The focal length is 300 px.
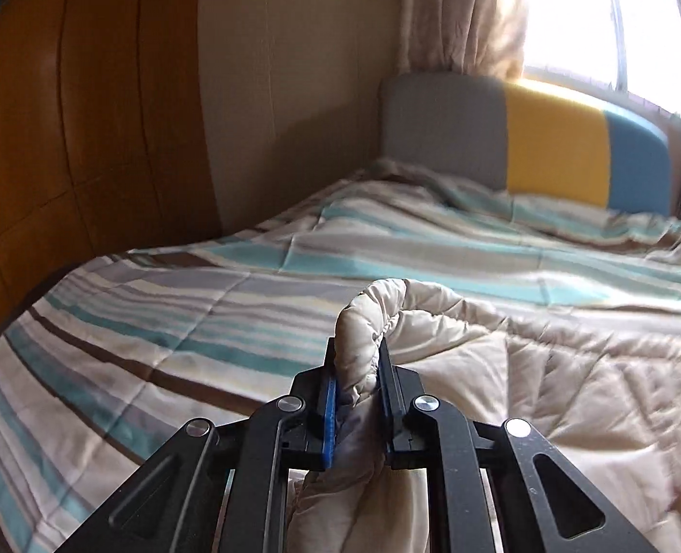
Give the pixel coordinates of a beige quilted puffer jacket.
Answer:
(574, 385)

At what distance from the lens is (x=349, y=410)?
0.292 ft

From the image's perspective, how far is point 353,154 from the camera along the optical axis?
1150 mm

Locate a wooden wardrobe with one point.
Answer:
(67, 120)

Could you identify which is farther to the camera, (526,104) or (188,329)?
(526,104)

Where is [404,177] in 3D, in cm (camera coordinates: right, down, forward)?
(16.9, -26.6, 75.6)

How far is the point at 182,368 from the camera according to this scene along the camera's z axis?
25.7cm

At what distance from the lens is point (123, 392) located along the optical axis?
0.23 meters

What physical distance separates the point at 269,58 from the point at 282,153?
1.521 feet

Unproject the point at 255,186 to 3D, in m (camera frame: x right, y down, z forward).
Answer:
(-0.425, -0.444, 1.395)

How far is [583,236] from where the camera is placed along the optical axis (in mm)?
615

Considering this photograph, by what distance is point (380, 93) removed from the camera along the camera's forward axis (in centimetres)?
77.4

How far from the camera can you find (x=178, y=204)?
1265mm

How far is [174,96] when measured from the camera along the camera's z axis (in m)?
1.04

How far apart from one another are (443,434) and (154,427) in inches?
9.94

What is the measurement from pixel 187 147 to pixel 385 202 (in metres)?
1.14

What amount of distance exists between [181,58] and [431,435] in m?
1.62

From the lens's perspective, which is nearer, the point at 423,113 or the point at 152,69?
the point at 423,113

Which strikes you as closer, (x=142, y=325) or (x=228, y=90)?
(x=142, y=325)
